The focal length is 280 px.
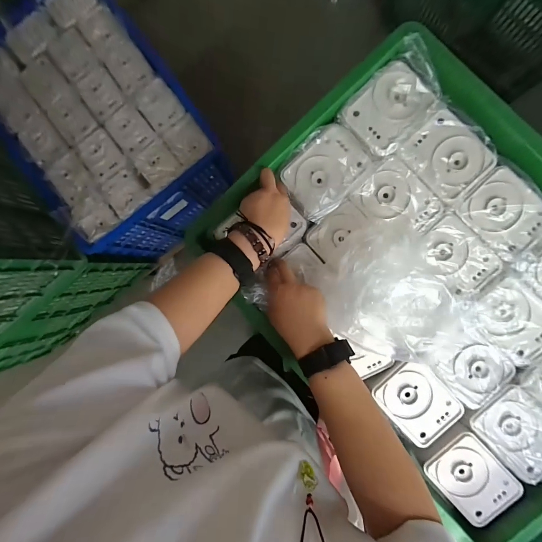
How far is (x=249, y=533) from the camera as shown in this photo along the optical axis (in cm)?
17.0

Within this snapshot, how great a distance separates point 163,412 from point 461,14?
4.546 ft

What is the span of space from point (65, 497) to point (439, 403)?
1.574ft

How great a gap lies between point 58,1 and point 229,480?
1148 mm

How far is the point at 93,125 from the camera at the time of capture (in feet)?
2.485

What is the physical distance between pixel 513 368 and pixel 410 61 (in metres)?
0.486

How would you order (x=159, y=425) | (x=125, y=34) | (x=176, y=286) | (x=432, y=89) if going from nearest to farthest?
(x=159, y=425), (x=176, y=286), (x=432, y=89), (x=125, y=34)

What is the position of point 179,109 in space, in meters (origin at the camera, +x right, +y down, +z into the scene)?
(-0.241, -0.427, 0.742)

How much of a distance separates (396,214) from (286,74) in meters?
1.146

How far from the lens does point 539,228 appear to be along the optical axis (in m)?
0.420

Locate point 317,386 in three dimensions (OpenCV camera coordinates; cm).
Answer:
(5.3, 13.1, 32.0)

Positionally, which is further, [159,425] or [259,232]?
[259,232]

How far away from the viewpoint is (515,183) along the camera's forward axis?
1.363 ft

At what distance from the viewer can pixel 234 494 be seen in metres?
0.186

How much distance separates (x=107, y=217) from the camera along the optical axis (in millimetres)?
759

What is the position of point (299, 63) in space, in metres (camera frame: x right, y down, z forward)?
(0.126, -0.911, 1.235)

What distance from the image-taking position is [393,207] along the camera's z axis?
0.443m

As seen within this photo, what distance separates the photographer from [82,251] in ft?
2.437

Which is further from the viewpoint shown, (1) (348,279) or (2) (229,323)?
(2) (229,323)

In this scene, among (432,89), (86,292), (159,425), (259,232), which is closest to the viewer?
(159,425)

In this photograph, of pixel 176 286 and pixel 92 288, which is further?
pixel 92 288

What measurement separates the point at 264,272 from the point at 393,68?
361 mm

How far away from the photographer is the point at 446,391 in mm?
436
